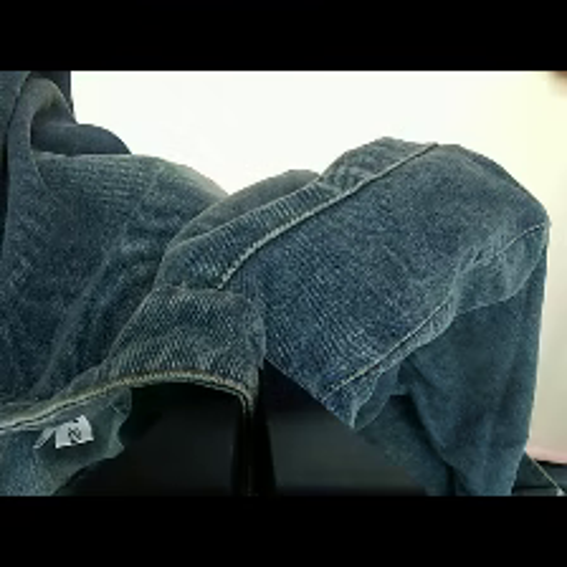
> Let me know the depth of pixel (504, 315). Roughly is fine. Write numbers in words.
thirty-seven centimetres
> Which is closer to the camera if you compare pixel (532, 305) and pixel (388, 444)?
pixel (532, 305)
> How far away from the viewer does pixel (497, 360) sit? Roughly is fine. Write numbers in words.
thirty-nine centimetres
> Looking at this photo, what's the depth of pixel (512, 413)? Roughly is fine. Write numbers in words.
thirty-nine centimetres
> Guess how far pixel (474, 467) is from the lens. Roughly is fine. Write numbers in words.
forty centimetres
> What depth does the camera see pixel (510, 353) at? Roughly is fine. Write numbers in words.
thirty-eight centimetres
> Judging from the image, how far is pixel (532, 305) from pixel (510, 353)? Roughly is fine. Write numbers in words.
four centimetres
